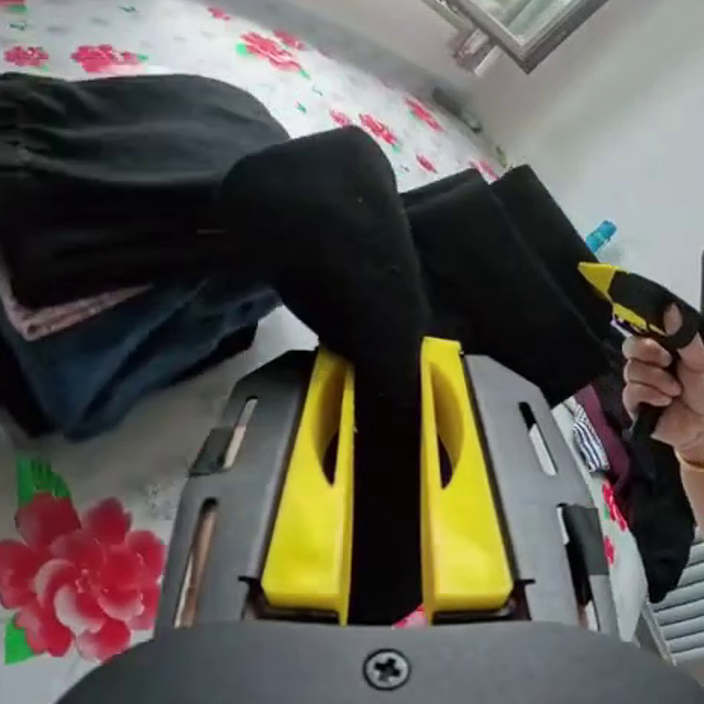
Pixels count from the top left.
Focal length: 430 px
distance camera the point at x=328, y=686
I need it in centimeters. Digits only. 4.6
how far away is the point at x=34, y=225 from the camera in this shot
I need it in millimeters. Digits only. 215
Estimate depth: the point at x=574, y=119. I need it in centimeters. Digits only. 151.3
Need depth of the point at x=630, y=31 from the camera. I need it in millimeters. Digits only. 1216
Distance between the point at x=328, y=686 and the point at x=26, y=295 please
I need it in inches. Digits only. 11.0
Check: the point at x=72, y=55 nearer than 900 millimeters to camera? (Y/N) Y
